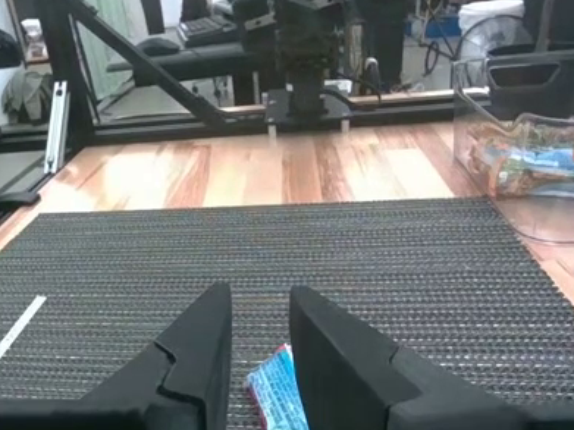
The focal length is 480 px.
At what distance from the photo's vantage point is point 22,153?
79.4cm

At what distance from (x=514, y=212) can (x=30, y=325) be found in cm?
44.3

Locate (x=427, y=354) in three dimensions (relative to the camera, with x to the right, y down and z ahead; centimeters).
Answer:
(8.9, 9.0, 32.2)

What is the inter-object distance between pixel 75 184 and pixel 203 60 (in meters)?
0.72

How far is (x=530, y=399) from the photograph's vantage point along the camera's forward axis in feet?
0.95

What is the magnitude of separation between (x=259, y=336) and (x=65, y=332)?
0.487ft

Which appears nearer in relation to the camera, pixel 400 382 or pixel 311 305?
pixel 400 382

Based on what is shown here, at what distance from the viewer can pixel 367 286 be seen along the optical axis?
388mm

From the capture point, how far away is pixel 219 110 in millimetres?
768

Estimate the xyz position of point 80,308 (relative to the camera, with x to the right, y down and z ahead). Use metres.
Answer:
(-0.169, 0.077, 0.370)

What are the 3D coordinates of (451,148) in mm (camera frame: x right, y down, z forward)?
(209, -85, 657)

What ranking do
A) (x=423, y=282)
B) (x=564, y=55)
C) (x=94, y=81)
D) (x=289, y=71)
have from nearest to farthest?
(x=423, y=282), (x=564, y=55), (x=289, y=71), (x=94, y=81)

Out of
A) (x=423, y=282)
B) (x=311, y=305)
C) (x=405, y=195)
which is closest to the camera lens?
(x=311, y=305)

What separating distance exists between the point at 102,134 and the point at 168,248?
1.298 feet

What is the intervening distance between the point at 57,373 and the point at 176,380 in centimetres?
29.6

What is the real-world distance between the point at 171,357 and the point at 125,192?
1.787 feet

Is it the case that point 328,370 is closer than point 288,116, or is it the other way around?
point 328,370

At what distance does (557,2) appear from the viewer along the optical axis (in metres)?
0.64

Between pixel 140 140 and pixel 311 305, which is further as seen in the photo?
pixel 140 140

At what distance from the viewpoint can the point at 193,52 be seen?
49.29 inches

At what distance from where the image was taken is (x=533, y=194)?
1.683 feet

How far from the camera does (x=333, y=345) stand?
7.9 cm

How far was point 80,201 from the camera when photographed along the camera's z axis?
0.56 m
